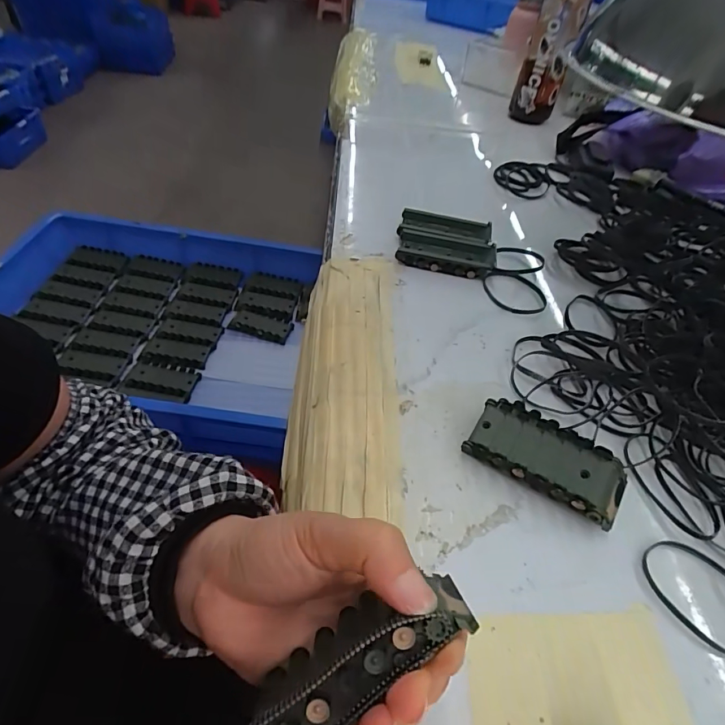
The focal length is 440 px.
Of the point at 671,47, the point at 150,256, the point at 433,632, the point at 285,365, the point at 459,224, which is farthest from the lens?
the point at 150,256

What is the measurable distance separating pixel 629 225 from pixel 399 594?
1.794ft

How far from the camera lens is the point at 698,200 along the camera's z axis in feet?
1.85

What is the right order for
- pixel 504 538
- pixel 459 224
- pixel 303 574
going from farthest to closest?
1. pixel 459 224
2. pixel 504 538
3. pixel 303 574

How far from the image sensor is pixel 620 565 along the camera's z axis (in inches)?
10.15

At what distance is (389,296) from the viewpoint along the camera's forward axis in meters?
0.41

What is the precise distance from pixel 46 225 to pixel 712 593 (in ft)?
3.02

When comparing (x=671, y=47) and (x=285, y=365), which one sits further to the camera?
(x=285, y=365)

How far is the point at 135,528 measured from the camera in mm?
202

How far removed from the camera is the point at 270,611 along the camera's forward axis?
186 millimetres

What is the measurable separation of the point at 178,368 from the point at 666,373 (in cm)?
56.5

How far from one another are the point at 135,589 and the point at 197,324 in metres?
0.52

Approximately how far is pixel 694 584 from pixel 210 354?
1.926ft

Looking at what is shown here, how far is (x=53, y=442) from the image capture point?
27.9cm

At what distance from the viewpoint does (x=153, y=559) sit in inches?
8.09

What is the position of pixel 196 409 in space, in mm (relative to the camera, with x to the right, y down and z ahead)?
(-188, 53, 492)

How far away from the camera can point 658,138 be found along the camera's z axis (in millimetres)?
580

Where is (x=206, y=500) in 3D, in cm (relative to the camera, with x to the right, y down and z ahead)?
(-7.7, 6.9, 21.5)

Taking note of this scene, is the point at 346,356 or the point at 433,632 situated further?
the point at 346,356

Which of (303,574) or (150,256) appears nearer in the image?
(303,574)

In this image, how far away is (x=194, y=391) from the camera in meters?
0.60

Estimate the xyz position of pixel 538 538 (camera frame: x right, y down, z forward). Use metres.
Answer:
(0.107, 0.107, 0.265)

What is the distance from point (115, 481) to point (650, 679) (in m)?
0.31
